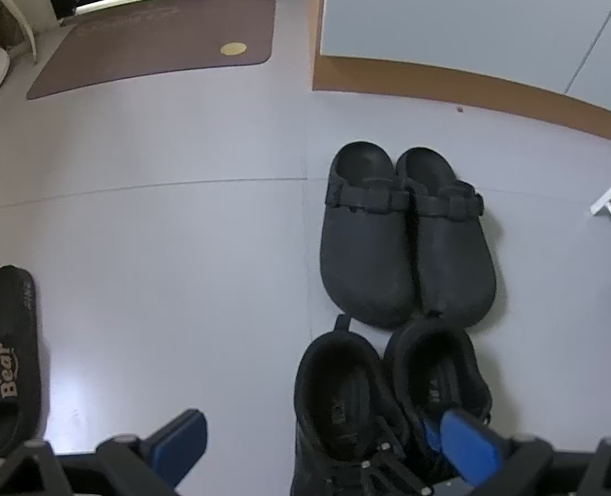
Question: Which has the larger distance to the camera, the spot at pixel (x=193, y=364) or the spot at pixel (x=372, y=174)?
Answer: the spot at pixel (x=372, y=174)

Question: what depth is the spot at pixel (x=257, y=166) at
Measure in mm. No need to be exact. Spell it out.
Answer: six hundred fifty millimetres

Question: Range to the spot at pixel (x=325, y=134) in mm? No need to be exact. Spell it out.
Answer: six hundred ninety-five millimetres

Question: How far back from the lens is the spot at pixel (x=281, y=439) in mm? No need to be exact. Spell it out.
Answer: four hundred thirty-seven millimetres

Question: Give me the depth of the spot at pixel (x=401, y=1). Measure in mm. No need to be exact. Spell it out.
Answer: five hundred sixty-eight millimetres

